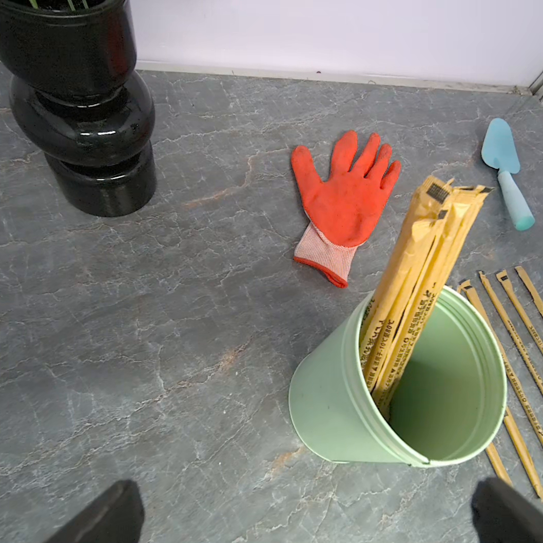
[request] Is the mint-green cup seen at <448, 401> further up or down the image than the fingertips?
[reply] Up
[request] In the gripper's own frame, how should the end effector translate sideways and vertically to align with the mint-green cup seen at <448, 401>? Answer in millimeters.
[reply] Right by 109 mm, then down by 87 mm
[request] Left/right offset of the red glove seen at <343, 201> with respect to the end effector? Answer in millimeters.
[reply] Right by 52 mm
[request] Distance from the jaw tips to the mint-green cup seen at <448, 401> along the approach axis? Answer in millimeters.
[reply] 135 mm
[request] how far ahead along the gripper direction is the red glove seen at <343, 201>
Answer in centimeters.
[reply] 37.1 cm
